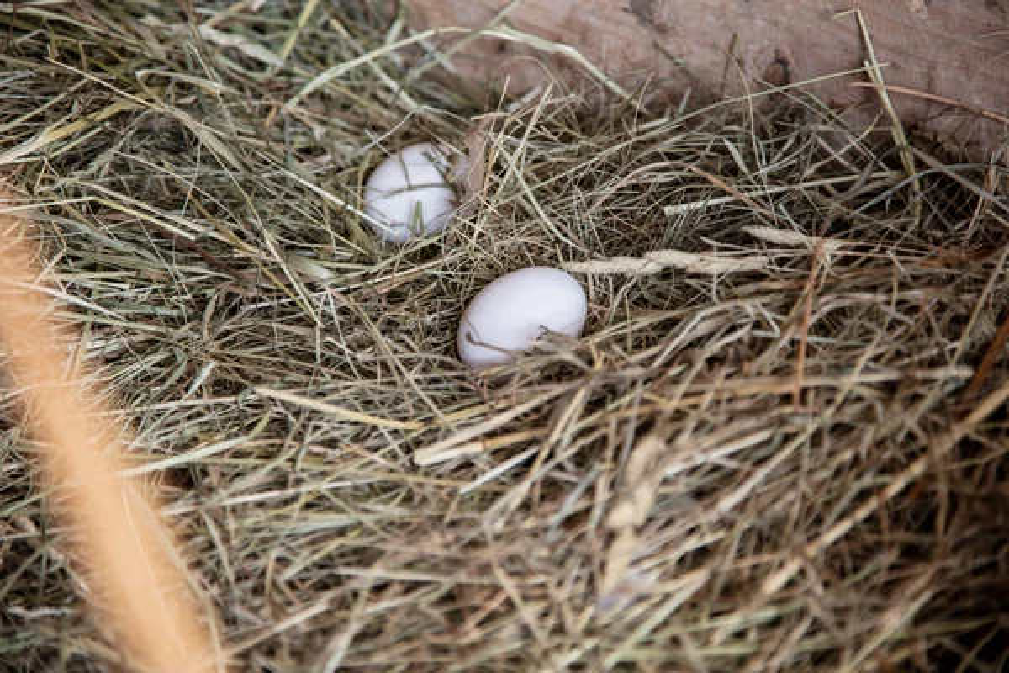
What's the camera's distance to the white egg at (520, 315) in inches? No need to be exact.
23 inches
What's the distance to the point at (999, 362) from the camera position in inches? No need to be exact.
22 inches
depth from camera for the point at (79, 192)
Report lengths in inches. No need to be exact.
26 inches
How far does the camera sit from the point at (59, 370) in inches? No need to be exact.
24 inches
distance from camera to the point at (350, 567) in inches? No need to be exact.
21 inches
